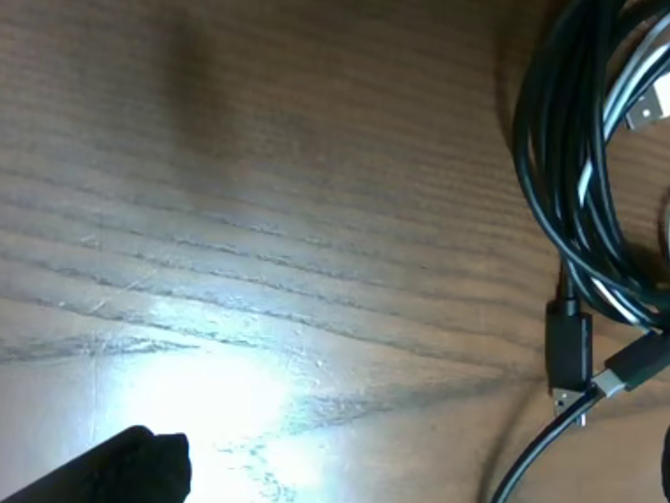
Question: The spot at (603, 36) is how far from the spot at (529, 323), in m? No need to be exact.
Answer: 0.10 meters

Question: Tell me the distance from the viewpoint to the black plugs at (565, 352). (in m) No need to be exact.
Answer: 0.19 meters

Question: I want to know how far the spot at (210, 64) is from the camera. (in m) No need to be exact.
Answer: 0.16 meters

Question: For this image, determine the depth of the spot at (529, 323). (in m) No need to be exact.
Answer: 0.19 meters

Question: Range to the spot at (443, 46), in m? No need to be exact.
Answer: 0.17 meters

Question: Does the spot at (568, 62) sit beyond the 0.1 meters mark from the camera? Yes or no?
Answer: yes

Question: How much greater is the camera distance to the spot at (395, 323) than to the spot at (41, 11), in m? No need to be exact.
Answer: 0.03 meters

